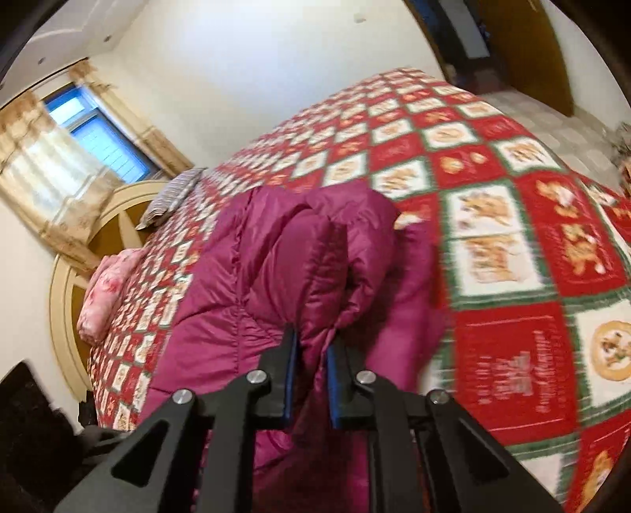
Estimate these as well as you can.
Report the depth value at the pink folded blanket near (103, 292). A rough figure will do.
85 cm
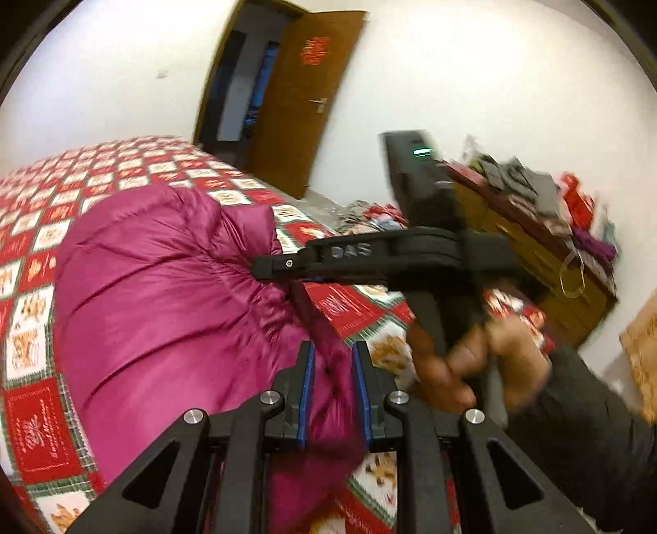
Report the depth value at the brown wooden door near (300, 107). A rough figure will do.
197 cm
